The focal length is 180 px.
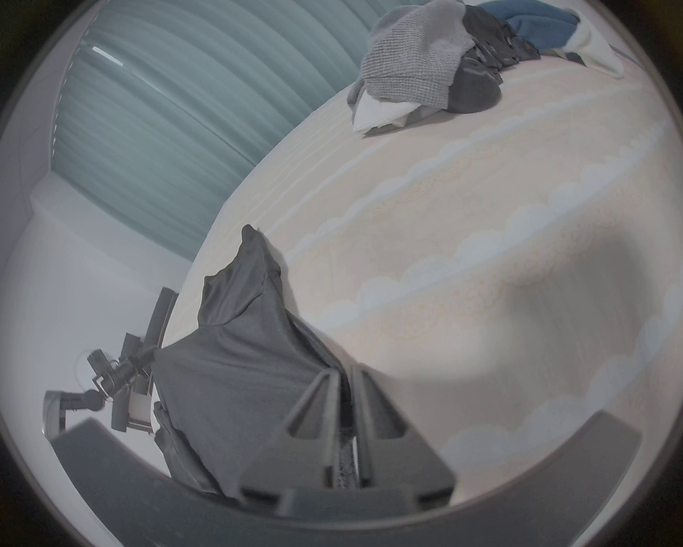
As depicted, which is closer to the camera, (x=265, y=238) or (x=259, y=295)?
(x=259, y=295)

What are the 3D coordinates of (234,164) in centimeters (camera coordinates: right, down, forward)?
(-83.4, -84.6, 117.8)

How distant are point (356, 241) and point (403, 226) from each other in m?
0.033

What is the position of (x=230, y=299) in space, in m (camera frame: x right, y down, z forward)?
(-0.135, 0.031, 0.202)

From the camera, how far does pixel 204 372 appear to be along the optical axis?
0.166 meters

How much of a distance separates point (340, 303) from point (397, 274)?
0.038 m

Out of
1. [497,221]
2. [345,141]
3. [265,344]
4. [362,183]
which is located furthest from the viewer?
[345,141]

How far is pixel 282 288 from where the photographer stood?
0.504ft

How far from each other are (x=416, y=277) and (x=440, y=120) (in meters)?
0.161

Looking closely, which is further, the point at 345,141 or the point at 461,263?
the point at 345,141

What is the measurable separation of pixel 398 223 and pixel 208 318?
0.275 m

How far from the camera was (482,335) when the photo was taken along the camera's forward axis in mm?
60

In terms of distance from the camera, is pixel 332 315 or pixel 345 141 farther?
pixel 345 141

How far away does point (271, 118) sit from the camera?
96.2 cm

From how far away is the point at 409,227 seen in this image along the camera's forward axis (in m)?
0.103

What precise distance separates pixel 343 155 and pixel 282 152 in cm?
46.2

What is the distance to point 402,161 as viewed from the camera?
13.4cm

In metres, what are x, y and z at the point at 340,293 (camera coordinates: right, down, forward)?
(-0.001, 0.013, 0.114)

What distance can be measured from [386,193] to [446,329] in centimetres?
10.2

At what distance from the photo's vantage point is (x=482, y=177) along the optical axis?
85 millimetres

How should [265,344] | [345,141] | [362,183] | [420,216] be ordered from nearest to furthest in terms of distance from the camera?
[420,216] → [265,344] → [362,183] → [345,141]

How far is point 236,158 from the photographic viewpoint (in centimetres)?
114.6

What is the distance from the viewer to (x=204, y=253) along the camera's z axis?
2.068 ft
